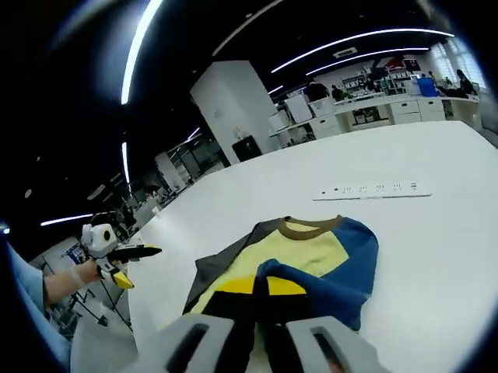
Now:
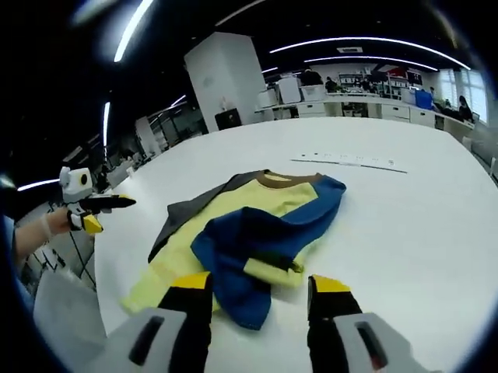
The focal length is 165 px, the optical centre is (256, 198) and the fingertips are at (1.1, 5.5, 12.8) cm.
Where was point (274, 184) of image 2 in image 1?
[297, 235]
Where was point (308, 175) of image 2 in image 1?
[330, 218]
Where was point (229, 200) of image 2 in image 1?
[255, 255]
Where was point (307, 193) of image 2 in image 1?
[332, 243]
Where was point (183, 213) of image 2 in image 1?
[211, 269]
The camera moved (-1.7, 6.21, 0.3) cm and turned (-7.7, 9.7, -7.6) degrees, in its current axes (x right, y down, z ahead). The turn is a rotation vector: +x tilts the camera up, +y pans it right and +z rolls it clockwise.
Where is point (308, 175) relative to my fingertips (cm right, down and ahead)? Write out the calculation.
In image 1: (330, 218)
Lens distortion: too large to triangulate
Depth by eye ~ 32.9 cm
Right of the camera ~ 10.7 cm
Down from the camera ~ -4.8 cm
From the fingertips = (right, down, depth) - fingertips = (10.7, -4.8, 32.9) - (1.1, 5.5, 12.8) = (9.6, -10.3, 20.1) cm
Between the fingers? no
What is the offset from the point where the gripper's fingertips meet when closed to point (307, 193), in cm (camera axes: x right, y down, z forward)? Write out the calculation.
In image 1: (332, 243)
Lens distortion: too large to triangulate
Depth by eye ~ 26.3 cm
Right of the camera ~ 8.4 cm
Down from the camera ~ -0.9 cm
From the fingertips = (right, down, depth) - fingertips = (8.4, -0.9, 26.3) - (1.1, 5.5, 12.8) = (7.3, -6.4, 13.5) cm
Between the fingers? no
